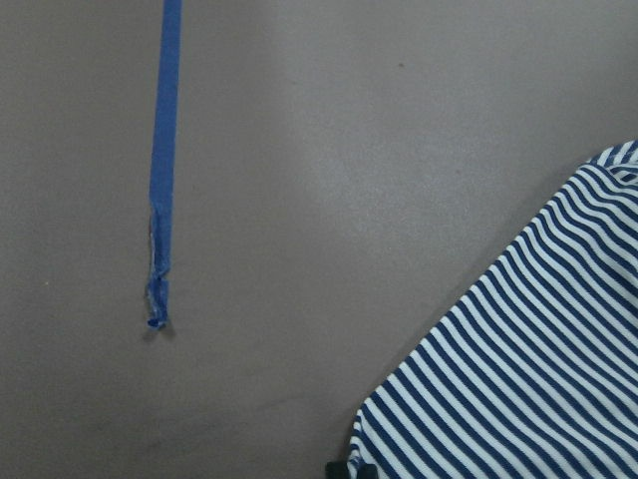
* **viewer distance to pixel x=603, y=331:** 19 centimetres
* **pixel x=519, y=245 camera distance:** 20 centimetres
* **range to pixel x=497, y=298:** 19 centimetres
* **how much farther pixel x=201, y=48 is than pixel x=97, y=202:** 5 centimetres
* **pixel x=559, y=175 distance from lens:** 23 centimetres
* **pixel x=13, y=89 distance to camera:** 22 centimetres
